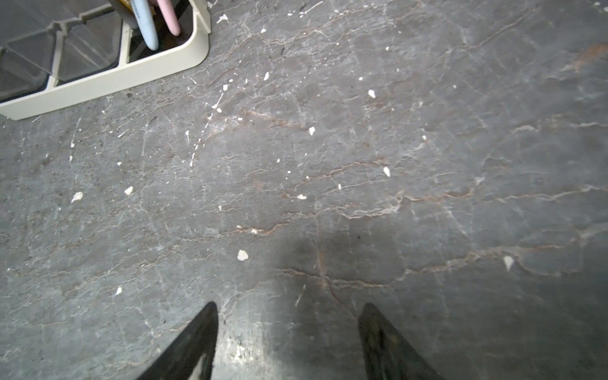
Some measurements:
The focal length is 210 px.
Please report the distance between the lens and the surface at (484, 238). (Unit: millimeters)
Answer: 124 mm
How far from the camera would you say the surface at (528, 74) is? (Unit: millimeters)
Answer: 139 mm
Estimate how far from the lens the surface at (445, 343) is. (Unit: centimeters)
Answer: 11.6 cm
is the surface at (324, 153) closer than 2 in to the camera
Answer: no
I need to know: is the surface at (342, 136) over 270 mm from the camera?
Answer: no
